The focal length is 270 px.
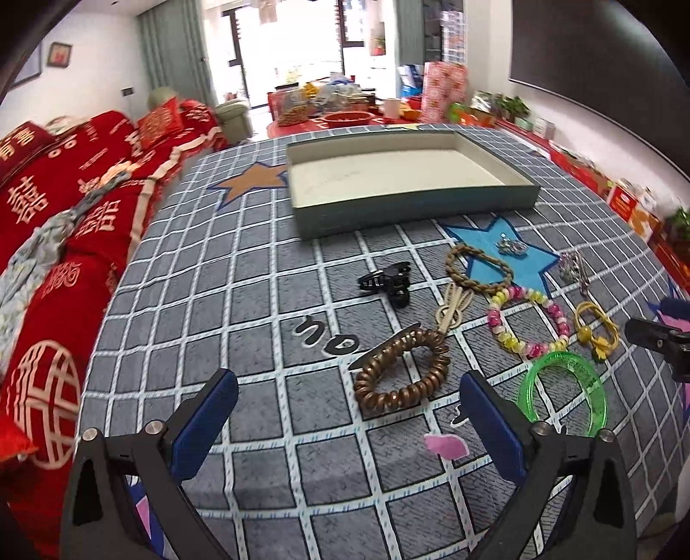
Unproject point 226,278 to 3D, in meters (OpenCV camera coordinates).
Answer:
(-0.106, -0.015, 0.216)

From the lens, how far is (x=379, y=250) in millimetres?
223

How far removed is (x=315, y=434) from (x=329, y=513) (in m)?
0.046

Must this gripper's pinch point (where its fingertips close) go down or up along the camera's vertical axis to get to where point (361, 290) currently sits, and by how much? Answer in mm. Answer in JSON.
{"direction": "up", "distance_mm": 38}

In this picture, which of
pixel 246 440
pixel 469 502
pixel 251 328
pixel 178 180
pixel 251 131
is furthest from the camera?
pixel 251 131

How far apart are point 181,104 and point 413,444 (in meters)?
2.980

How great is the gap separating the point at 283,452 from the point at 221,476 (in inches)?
1.67

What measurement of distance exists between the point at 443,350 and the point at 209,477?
157 millimetres

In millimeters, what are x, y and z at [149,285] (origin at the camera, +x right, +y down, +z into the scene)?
(-207, -10, 221)

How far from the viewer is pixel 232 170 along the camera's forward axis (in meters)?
0.391

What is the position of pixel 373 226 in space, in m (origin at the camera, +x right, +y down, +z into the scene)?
(0.024, -0.064, 0.242)

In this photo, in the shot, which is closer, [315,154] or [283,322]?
[283,322]

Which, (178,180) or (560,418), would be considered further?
(178,180)

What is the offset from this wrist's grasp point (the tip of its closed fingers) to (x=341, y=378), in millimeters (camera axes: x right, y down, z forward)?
(-4, 14, 22)

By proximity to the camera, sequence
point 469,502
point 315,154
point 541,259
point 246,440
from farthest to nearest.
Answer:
point 315,154, point 541,259, point 246,440, point 469,502

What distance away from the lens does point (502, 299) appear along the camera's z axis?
173 millimetres

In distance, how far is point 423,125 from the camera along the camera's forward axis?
20.07 inches

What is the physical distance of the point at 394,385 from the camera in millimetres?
148

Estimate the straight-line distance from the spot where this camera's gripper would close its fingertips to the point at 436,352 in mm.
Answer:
54

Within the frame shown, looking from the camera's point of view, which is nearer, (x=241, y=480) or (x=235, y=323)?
(x=241, y=480)

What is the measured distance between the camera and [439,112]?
2.067 m

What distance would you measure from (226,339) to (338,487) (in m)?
0.124

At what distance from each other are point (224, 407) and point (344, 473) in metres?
0.071

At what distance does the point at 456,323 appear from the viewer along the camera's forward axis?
6.68 inches

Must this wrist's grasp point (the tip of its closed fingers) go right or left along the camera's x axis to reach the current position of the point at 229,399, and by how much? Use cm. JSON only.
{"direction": "left", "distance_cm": 4.9}

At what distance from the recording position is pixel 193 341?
0.574ft

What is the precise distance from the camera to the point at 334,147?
36.2cm
